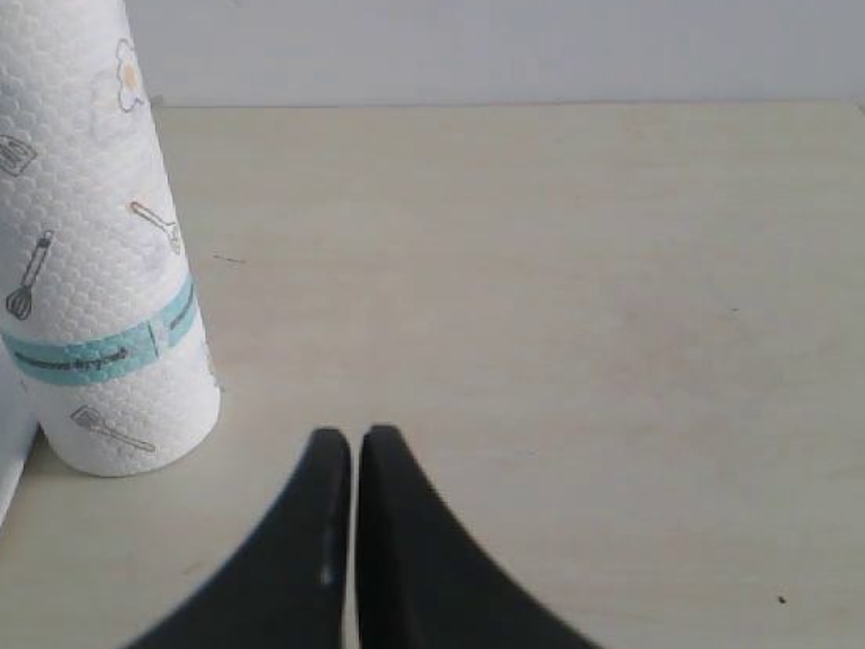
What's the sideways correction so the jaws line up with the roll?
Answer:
Probably 100 mm left.
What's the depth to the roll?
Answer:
Approximately 264 mm.
